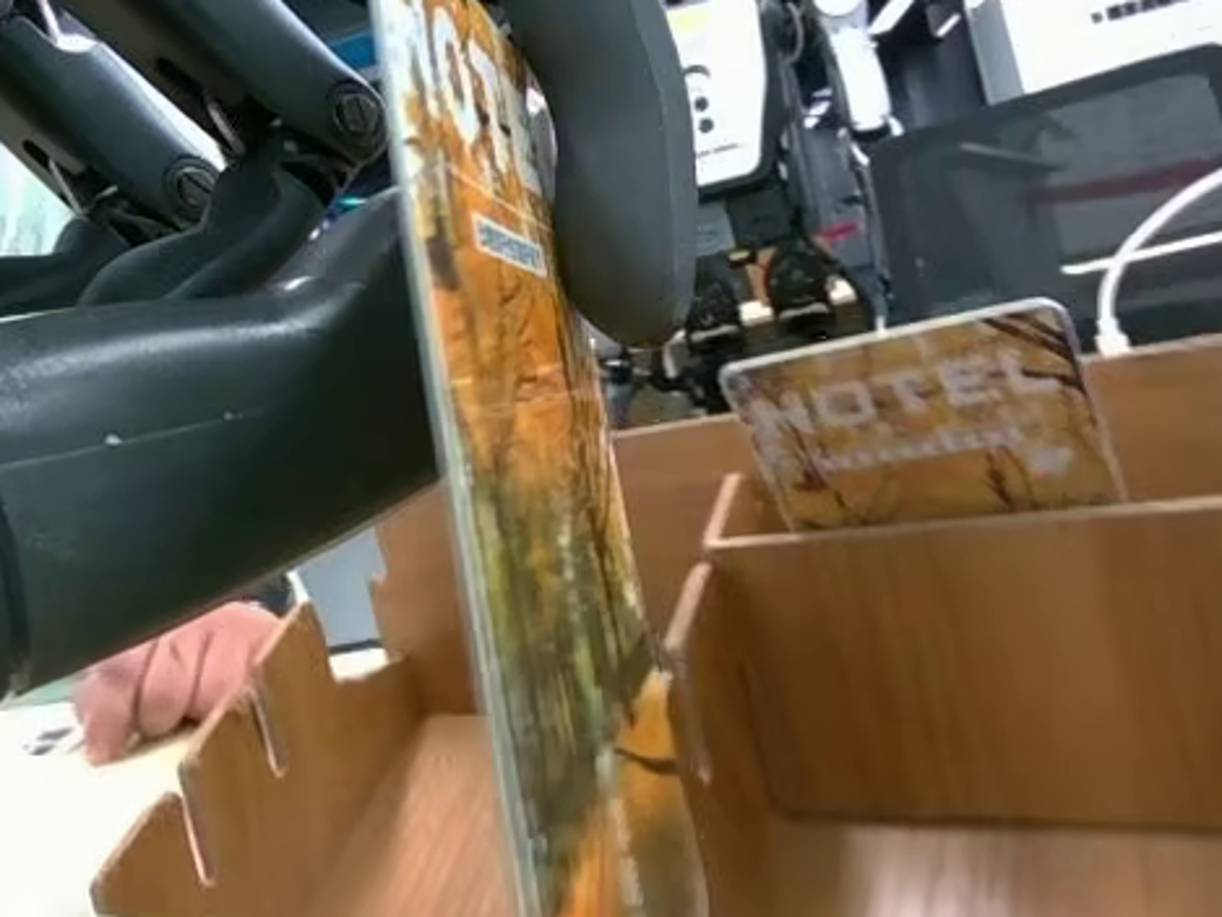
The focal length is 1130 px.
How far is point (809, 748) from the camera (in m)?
0.22
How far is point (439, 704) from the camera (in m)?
0.27
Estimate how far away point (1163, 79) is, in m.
1.49
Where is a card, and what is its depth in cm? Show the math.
Position in the image: (923, 420)
Endpoints: (761, 463), (1088, 398)
Span in the image = sqrt((1088 - 761)^2 + (463 - 398)^2) = 333 px
Real span: about 5.7 cm
Distance from the camera = focal length * real span / span in the image = 1130 * 5.7 / 333 = 19.3 cm
